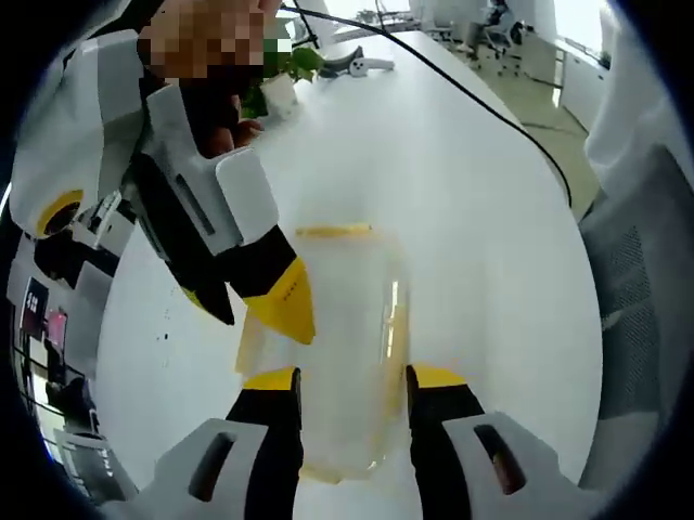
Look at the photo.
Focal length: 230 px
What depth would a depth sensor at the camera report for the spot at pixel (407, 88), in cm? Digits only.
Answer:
40.8
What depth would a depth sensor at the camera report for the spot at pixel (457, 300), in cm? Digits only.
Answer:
19.5
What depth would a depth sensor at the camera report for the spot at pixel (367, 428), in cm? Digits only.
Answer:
16.4
